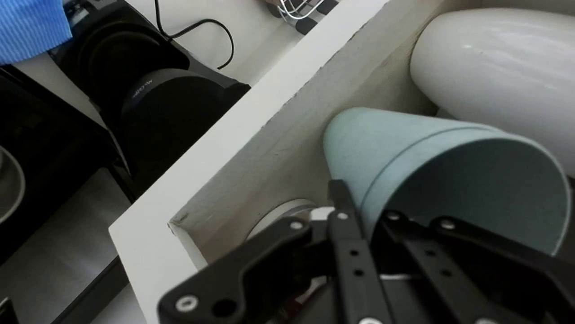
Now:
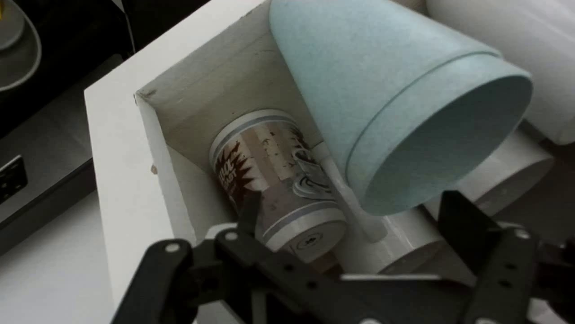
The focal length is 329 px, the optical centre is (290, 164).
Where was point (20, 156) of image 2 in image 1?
[8, 299]
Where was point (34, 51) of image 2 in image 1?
[17, 184]
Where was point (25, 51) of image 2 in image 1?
[6, 184]
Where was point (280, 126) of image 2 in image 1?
[308, 215]
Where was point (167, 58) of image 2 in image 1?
[194, 179]
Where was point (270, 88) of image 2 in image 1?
[290, 181]
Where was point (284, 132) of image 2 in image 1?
hidden
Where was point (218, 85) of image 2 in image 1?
[245, 191]
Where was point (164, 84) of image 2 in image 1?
[195, 205]
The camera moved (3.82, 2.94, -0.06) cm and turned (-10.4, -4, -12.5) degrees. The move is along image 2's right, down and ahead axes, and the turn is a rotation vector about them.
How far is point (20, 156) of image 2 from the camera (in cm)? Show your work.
Same point in image 1: (8, 299)
Lens distortion: small
With the camera's turn undone = (8, 299) rotated by (10.4, 4, 12.5) degrees = (41, 174)
Shift in x = 41 − 20 = 21 px
Pixels from centre = 41 − 290 = -249 px
Depth = (focal length × move right − pixels from centre × move ahead) ÷ shift = (329 × 3.82 − (-249) × (-0.06)) ÷ 21 = (1256.78 − 14.94) ÷ 21 = 1241.84 ÷ 21 = 59.1 cm
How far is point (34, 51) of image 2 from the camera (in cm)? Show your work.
Same point in image 1: (17, 184)
Lens distortion: small
With the camera's turn undone = (17, 184) rotated by (10.4, 4, 12.5) degrees = (57, 70)
Shift in x = 57 − 34 = 23 px
Pixels from centre = 57 − 290 = -233 px
Depth = (focal length × move right − pixels from centre × move ahead) ÷ shift = (329 × 3.82 − (-233) × (-0.06)) ÷ 23 = (1256.78 − 13.98) ÷ 23 = 1242.8 ÷ 23 = 54.0 cm
